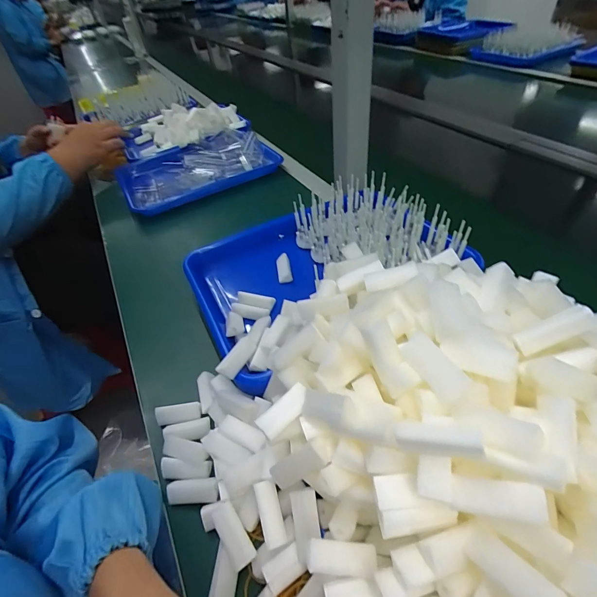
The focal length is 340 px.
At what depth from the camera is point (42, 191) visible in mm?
714

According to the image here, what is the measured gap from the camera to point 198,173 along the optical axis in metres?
0.758

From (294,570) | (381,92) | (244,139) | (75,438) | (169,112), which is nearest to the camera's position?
(294,570)

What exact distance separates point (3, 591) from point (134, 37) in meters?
2.765

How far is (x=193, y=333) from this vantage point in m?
0.839

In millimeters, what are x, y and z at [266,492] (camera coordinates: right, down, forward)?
(-27, 165, 290)

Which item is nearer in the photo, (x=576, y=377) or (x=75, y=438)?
(x=576, y=377)

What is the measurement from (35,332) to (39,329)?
1.3 centimetres

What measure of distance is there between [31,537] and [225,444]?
14.8 centimetres

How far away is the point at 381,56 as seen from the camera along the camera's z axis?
1.508 metres

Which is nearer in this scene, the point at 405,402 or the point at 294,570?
the point at 405,402

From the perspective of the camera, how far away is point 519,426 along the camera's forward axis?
0.626 feet

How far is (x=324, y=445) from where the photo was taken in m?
0.235

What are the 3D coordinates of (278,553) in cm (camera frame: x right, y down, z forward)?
(-1.5, 19.2, 25.6)

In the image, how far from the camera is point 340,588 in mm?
222

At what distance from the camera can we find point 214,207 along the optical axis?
0.705 meters

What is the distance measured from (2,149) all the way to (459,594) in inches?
50.02

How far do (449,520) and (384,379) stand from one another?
0.291ft

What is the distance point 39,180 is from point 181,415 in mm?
645

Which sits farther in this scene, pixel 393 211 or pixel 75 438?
pixel 393 211

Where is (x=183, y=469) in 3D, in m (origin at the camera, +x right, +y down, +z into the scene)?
(-0.110, 0.164, 0.325)

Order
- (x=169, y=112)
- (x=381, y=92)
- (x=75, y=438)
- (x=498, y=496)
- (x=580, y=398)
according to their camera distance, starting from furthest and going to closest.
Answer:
(x=381, y=92) → (x=169, y=112) → (x=75, y=438) → (x=580, y=398) → (x=498, y=496)

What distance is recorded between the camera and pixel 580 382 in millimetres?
210
